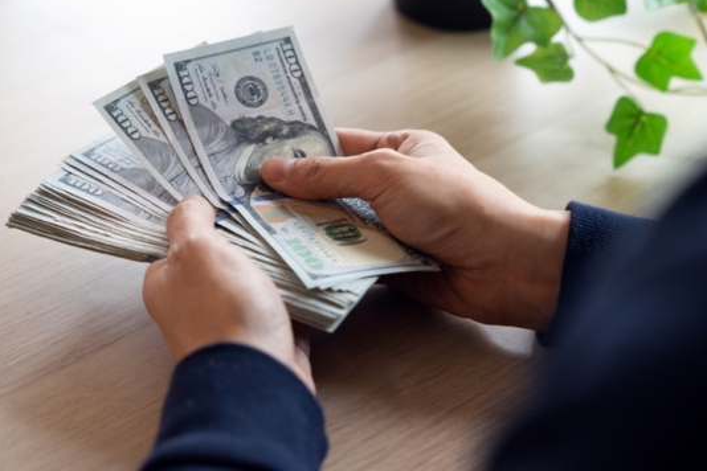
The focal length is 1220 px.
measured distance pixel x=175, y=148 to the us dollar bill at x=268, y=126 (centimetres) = 5
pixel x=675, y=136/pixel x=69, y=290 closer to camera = pixel x=69, y=290
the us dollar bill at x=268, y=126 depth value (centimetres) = 60
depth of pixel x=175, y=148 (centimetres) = 58
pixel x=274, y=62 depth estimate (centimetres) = 61
